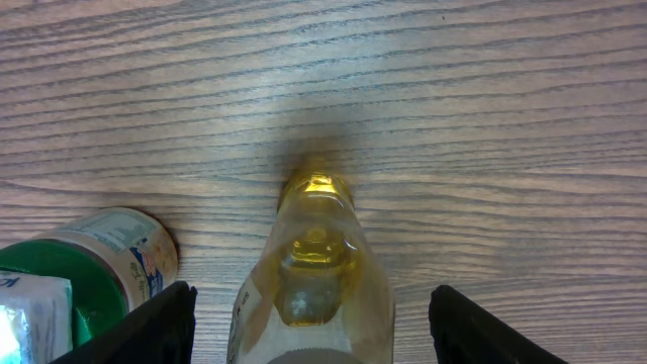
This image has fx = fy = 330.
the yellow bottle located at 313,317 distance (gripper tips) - 2.9 cm.
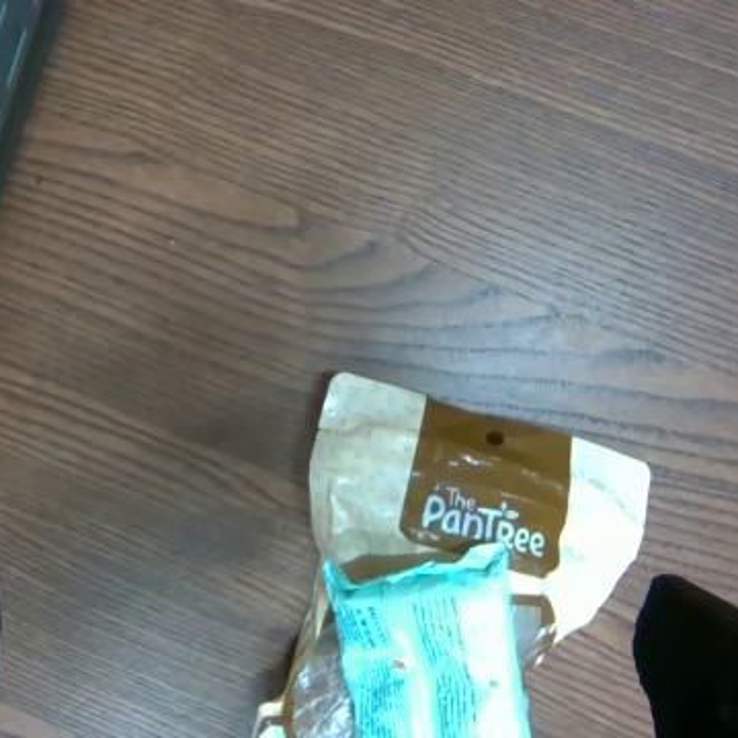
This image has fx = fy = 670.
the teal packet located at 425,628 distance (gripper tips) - 19.0 cm.
